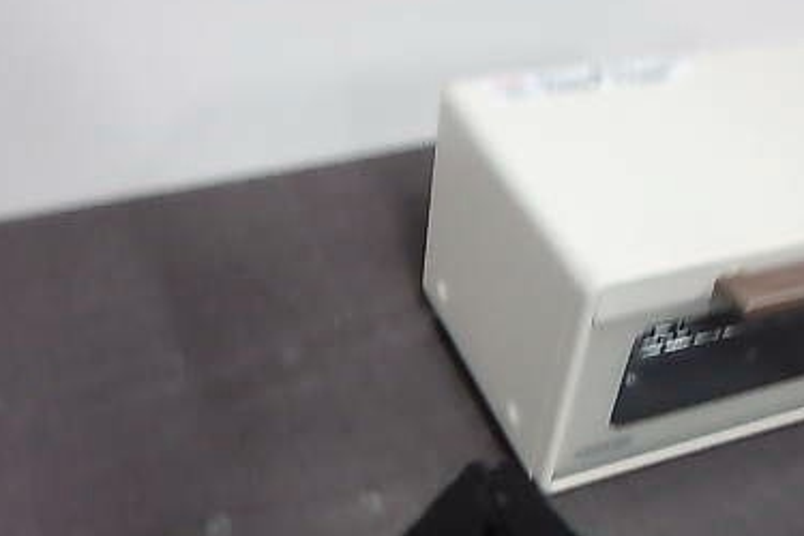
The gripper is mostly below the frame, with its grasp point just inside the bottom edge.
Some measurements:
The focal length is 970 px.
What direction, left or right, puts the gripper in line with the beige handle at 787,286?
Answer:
right
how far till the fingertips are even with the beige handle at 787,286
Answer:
38.2 centimeters
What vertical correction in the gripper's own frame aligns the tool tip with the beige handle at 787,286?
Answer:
10.5 centimeters down
